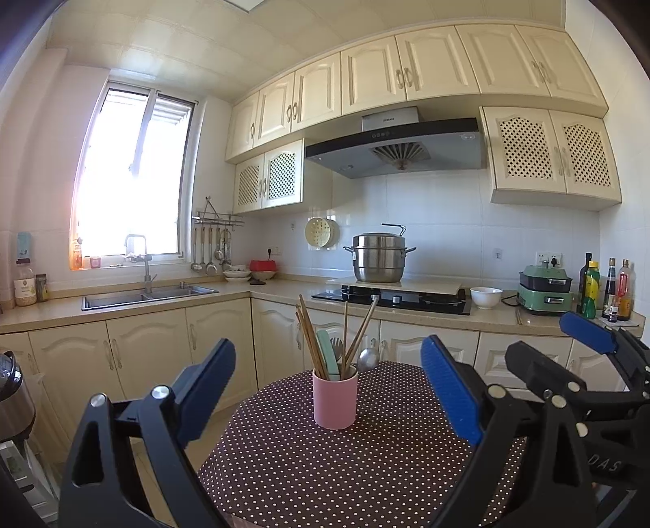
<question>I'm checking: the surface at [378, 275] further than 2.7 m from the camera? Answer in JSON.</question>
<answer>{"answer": false}</answer>
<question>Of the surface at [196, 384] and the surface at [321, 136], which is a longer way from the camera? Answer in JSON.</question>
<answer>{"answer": "surface at [321, 136]"}</answer>
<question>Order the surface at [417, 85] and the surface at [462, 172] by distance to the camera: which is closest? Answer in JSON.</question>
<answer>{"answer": "surface at [417, 85]"}</answer>
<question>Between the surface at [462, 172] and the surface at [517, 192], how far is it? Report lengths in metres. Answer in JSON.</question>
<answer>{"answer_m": 0.432}</answer>
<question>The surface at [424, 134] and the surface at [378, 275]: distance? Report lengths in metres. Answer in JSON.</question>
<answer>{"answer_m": 0.710}</answer>
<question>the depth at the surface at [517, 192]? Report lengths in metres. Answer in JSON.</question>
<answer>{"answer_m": 0.868}</answer>
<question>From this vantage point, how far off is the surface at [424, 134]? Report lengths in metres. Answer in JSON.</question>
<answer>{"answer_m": 0.888}</answer>
